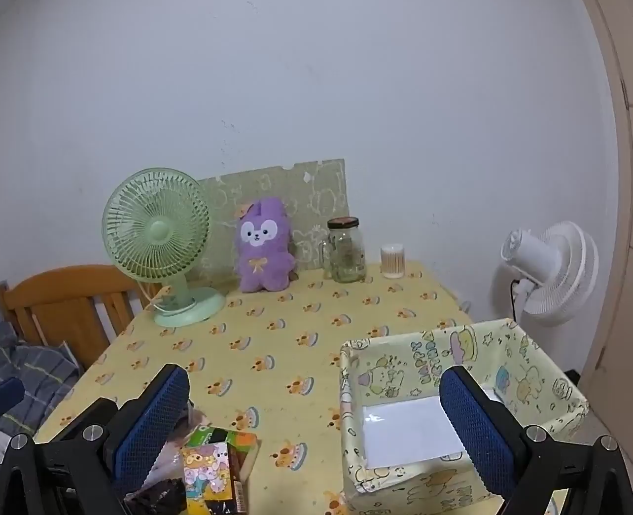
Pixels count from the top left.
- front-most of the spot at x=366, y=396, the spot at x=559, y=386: The spot at x=559, y=386.
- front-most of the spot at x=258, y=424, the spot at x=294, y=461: The spot at x=294, y=461.
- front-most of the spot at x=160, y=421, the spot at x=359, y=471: The spot at x=160, y=421.
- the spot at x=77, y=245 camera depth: 75.3 centimetres.
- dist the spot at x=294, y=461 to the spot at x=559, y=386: 26.1 centimetres.
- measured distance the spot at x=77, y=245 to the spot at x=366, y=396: 95.8 centimetres.
